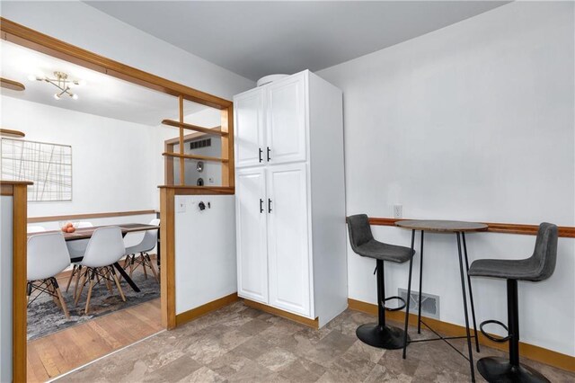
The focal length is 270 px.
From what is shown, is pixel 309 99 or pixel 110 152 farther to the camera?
pixel 110 152

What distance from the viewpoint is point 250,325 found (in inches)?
97.2

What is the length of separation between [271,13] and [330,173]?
140 cm

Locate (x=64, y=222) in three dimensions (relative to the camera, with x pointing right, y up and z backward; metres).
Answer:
(-3.15, -0.44, -3.84)

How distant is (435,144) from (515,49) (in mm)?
830

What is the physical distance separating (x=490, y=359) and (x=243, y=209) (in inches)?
90.2

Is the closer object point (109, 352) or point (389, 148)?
point (109, 352)

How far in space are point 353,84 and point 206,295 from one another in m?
2.62

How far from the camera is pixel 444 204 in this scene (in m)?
2.28

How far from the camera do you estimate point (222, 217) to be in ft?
9.45

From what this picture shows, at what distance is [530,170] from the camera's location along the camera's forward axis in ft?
6.40

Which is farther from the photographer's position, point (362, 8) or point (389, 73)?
point (389, 73)

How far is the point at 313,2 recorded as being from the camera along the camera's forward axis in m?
1.97

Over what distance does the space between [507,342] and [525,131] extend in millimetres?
1557

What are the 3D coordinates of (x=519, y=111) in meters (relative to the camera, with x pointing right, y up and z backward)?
(1.70, 0.58, -1.99)

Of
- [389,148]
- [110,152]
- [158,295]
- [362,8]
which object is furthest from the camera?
[110,152]

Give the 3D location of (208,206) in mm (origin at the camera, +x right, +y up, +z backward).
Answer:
(-796, -150, -2754)

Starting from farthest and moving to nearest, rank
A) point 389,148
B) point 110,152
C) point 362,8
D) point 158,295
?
point 110,152, point 158,295, point 389,148, point 362,8

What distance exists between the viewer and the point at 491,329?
2094 mm

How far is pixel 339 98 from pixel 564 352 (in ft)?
8.60

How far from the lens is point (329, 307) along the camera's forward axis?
2516 mm

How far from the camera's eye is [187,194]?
101 inches

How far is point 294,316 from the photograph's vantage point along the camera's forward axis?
2.53 meters
